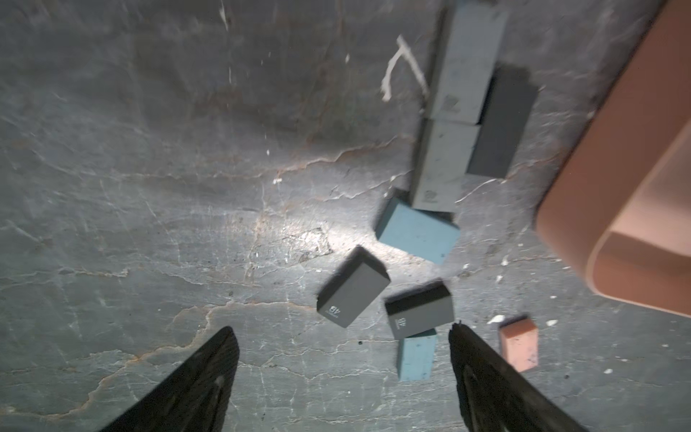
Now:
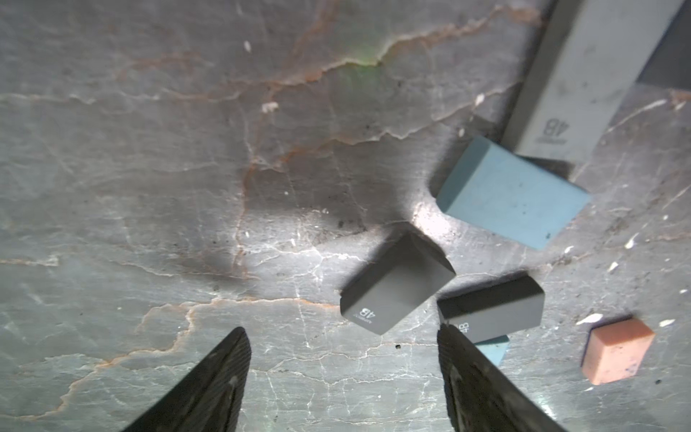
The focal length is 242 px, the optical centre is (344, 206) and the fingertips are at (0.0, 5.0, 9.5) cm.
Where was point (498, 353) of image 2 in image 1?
[431, 345]
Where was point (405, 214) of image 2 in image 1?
[357, 242]
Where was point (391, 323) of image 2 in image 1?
[351, 318]
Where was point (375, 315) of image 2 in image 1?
[340, 311]
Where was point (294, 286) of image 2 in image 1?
[285, 292]
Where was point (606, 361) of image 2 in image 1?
[512, 352]
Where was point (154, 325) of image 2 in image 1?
[181, 324]
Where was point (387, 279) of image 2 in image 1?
[347, 285]
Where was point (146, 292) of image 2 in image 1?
[181, 297]
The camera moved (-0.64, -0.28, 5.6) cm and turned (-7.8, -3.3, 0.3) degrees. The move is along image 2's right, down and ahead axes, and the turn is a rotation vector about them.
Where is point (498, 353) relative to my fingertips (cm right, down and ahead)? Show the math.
Same point in image 1: (431, 345)
Lens distortion: small
With the camera's turn undone = (431, 345) rotated by (7.8, 3.3, -0.3) degrees = (441, 306)
Disparity in x = 441 - 498 = -57 px
Pixels from centre = 441 - 344 = 97 px
Depth = (focal length × move right - pixels from centre × move ahead) / disparity = (242 × (-0.64) - 97 × 5.6) / (-57) = (-154.88 - 543.2) / (-57) = -698.08 / (-57) = 12.2 cm
Right of the camera ≈ 7.8 cm
Down from the camera ≈ 7.0 cm
Offset = (right, down, depth) - fingertips = (7.8, 7.0, 12.2) - (0.0, 5.0, 9.5) = (7.8, 2.0, 2.7) cm
If I closed now, would that point be between the fingertips? no
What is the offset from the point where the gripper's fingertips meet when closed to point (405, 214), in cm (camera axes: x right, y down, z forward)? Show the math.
Same point in image 1: (357, 242)
Lens distortion: small
With the camera's turn undone = (357, 242) rotated by (7.8, 3.3, -0.3) degrees = (371, 209)
Disparity in x = 371 - 405 = -34 px
Pixels from centre = 371 - 344 = 27 px
Depth = (focal length × move right - pixels from centre × move ahead) / disparity = (242 × (-0.64) - 27 × 5.6) / (-34) = (-154.88 - 151.2) / (-34) = -306.08 / (-34) = 9.0 cm
Right of the camera = (x - centre x) × depth / focal length = (405 - 344) × 9.0 / 242 = 2.3 cm
Down from the camera = (y - centre y) × depth / focal length = (214 - 206) × 9.0 / 242 = 0.3 cm
Offset = (right, down, depth) - fingertips = (2.3, 0.3, 9.0) - (0.0, 5.0, 9.5) = (2.3, -4.7, -0.5) cm
If I closed now, would that point be between the fingertips? no
